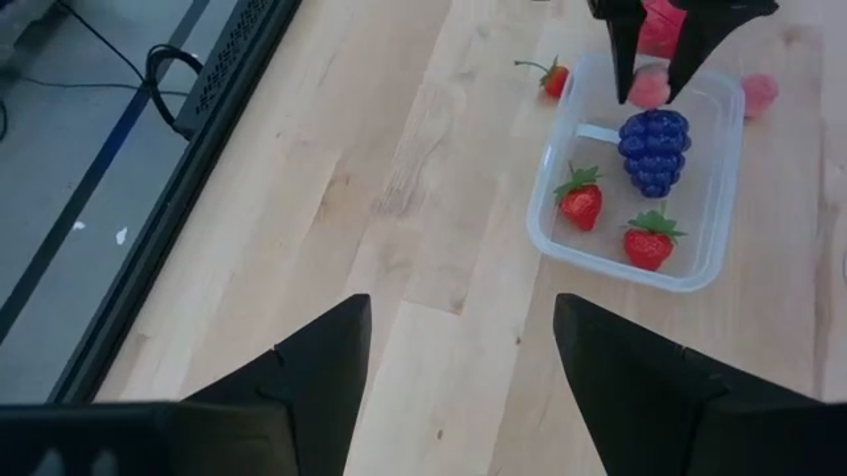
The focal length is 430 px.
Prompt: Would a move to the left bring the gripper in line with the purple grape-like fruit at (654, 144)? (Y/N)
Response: N

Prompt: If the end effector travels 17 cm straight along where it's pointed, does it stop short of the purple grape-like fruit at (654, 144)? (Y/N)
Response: Y

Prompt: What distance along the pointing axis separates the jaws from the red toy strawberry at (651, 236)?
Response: 7.3 in along the approach axis.

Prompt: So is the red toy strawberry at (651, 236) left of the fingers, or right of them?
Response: Right, as far as I can tell.

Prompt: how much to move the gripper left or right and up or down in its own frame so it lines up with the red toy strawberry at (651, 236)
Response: Shift 5.8 in right and 1.6 in down.

